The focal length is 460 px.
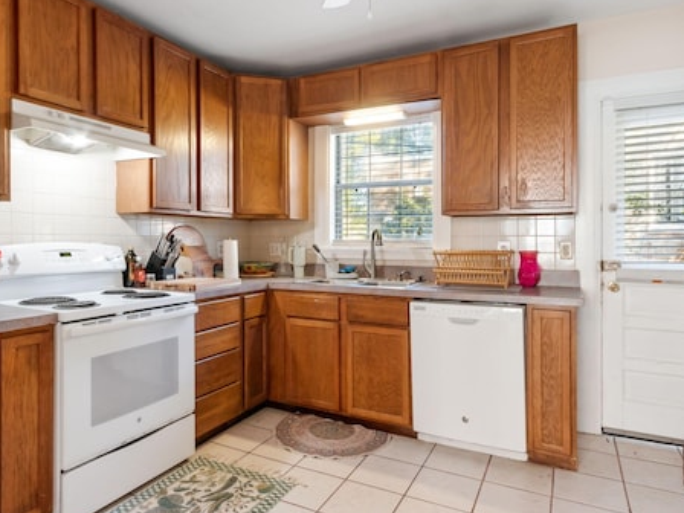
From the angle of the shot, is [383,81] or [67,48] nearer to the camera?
[67,48]

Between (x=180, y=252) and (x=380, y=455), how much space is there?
1765 millimetres

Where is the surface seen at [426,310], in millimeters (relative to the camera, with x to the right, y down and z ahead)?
(467, 300, 2611)

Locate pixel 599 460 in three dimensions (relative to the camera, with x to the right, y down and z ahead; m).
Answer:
(1.36, 1.08, 2.55)

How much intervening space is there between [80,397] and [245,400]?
1195 mm

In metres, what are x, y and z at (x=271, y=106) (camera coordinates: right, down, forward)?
(-0.53, -1.10, 3.29)

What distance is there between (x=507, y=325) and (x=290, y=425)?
1.43 m

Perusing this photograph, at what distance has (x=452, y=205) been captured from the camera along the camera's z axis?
2.88m

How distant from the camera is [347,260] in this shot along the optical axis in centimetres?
350

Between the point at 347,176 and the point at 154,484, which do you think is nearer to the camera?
the point at 154,484

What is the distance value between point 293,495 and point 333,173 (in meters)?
2.29

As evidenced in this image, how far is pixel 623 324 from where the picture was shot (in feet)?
9.17

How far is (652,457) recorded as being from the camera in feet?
8.54

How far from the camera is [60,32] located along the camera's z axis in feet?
6.81

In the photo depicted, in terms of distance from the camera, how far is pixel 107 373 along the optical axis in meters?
1.95

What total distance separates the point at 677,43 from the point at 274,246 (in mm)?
2897

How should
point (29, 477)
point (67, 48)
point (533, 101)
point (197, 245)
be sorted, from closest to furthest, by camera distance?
point (29, 477) < point (67, 48) < point (533, 101) < point (197, 245)

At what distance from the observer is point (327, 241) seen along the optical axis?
3.58 metres

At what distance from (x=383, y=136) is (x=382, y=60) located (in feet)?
1.77

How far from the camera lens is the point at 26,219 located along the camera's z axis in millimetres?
2224

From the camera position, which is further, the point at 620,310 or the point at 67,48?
the point at 620,310

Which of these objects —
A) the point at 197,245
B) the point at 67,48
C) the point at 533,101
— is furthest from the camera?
the point at 197,245

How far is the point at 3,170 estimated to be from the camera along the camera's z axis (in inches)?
74.8
